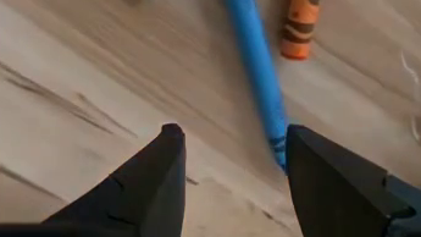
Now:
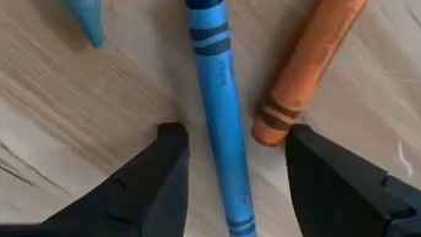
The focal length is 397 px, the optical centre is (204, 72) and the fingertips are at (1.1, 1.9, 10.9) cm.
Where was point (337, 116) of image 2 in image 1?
[343, 34]
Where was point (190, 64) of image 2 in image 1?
[219, 0]
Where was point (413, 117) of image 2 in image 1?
[407, 27]
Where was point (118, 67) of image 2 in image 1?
[164, 14]
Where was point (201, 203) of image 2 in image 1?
[242, 125]
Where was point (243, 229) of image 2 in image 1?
[282, 143]
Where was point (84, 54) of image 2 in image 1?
[138, 6]
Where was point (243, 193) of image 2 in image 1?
[278, 108]
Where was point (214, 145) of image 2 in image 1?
[247, 66]
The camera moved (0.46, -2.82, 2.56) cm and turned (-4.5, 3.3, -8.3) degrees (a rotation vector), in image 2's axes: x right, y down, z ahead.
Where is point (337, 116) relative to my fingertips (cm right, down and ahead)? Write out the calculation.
Same point in image 1: (343, 34)
Lens distortion: small
Without the rotation = (343, 34) rotated by (4.5, -3.3, 8.3) degrees = (325, 22)
Parallax in y = 22 − 116 = -94 px
Pixels from centre = 22 − 72 = -50 px
Depth = (focal length × move down − pixels from centre × move ahead) ÷ parallax = (397 × (-2.82) − (-50) × 2.56) ÷ (-94) = (-1119.54 − (-128)) ÷ (-94) = -991.54 ÷ (-94) = 10.5 cm
Right of the camera = (x − centre x) × depth ÷ focal length = (337 − 204) × 10.5 ÷ 397 = 3.5 cm
Down from the camera = (y − centre y) × depth ÷ focal length = (116 − 72) × 10.5 ÷ 397 = 1.2 cm
Offset = (right, down, depth) − fingertips = (3.5, 1.2, 10.5) − (1.1, 1.9, 10.9) = (2.4, -0.7, -0.4) cm
Between the fingers? maybe
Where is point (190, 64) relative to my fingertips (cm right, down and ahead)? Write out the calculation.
Same point in image 1: (219, 0)
Lens distortion: small
Without the rotation = (219, 0) rotated by (4.5, -3.3, 8.3) degrees = (209, -31)
Parallax in y = -31 − 64 = -95 px
Pixels from centre = -31 − 72 = -103 px
Depth = (focal length × move down − pixels from centre × move ahead) ÷ parallax = (397 × (-2.82) − (-103) × 2.56) ÷ (-95) = (-1119.54 − (-263.68)) ÷ (-95) = -855.86 ÷ (-95) = 9.0 cm
Right of the camera = (x − centre x) × depth ÷ focal length = (190 − 204) × 9.0 ÷ 397 = -0.3 cm
Down from the camera = (y − centre y) × depth ÷ focal length = (64 − 72) × 9.0 ÷ 397 = -0.2 cm
Offset = (right, down, depth) − fingertips = (-0.3, -0.2, 9.0) − (1.1, 1.9, 10.9) = (-1.4, -2.1, -1.9) cm
Between the fingers? no
